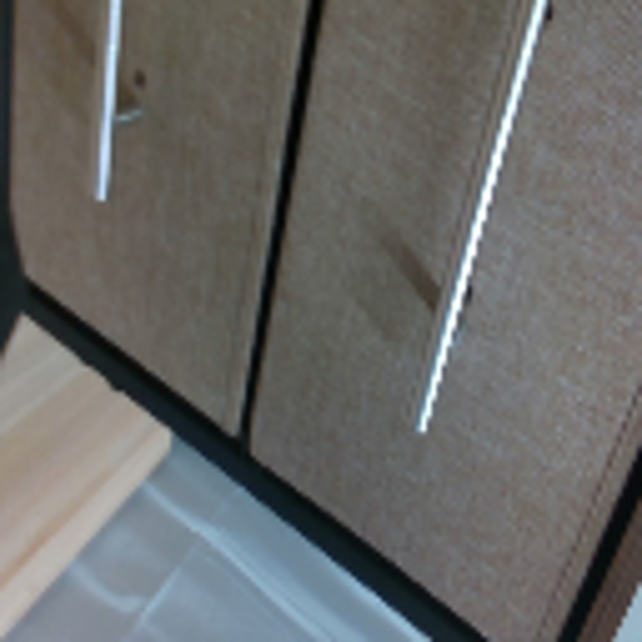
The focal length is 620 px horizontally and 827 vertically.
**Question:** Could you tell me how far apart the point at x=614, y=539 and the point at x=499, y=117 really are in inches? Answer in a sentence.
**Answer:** The point at x=614, y=539 and the point at x=499, y=117 are 6.6 in apart.

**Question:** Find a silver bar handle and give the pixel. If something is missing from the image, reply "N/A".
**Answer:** x=478, y=223

